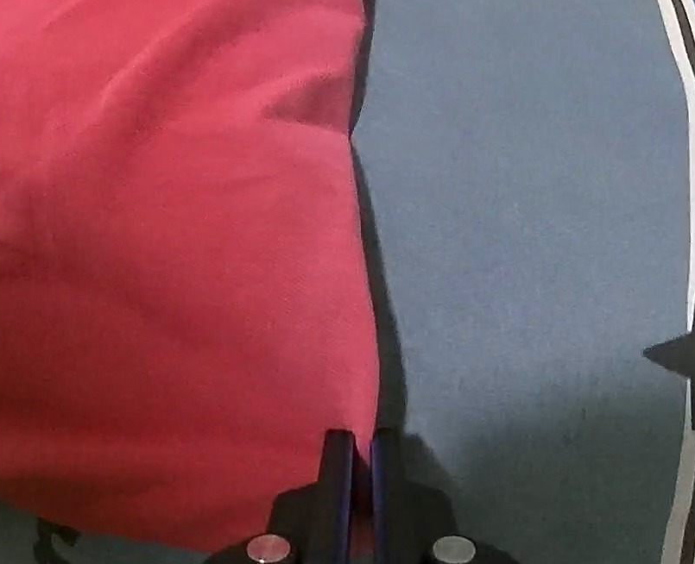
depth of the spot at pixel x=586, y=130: 5.0 inches.
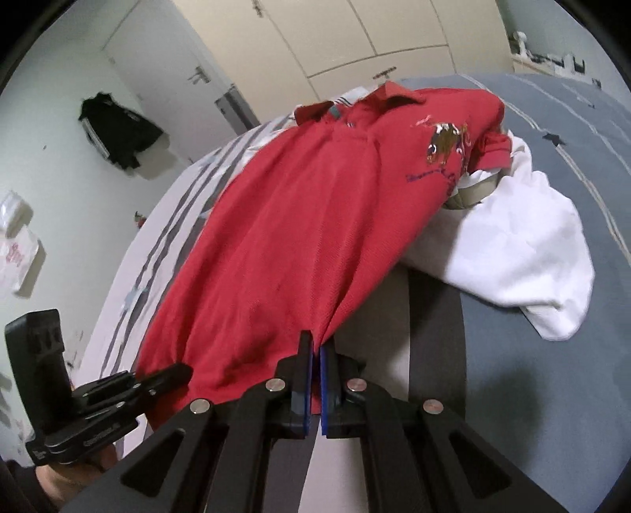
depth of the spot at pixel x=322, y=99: 41.4 inches.
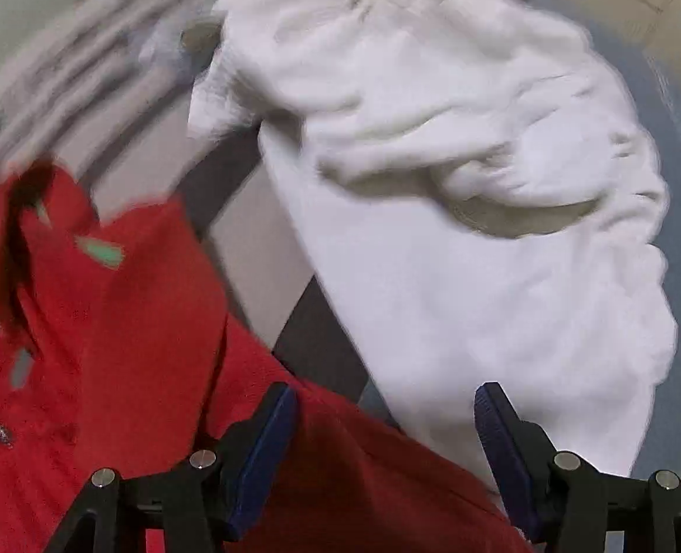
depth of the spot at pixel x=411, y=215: 5.8 inches.
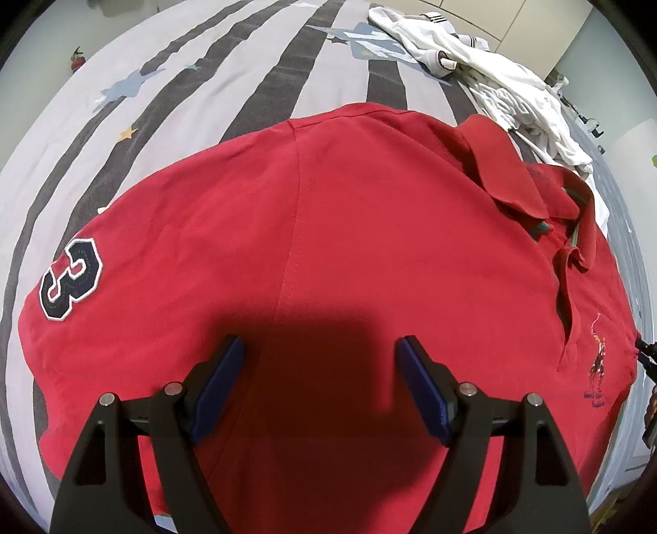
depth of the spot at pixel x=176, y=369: 3.7 inches.
